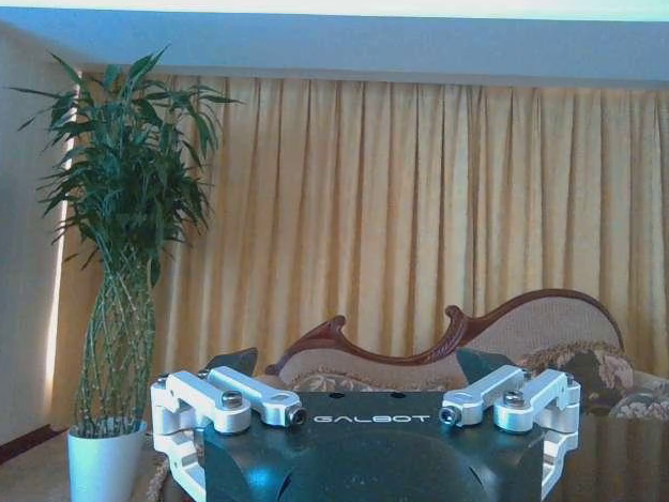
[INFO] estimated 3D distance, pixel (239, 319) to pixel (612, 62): 251 cm.
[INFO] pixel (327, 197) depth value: 264 cm.
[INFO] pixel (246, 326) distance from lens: 261 cm.
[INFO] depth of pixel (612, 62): 218 cm.
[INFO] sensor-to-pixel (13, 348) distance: 231 cm.
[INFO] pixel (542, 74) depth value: 236 cm.
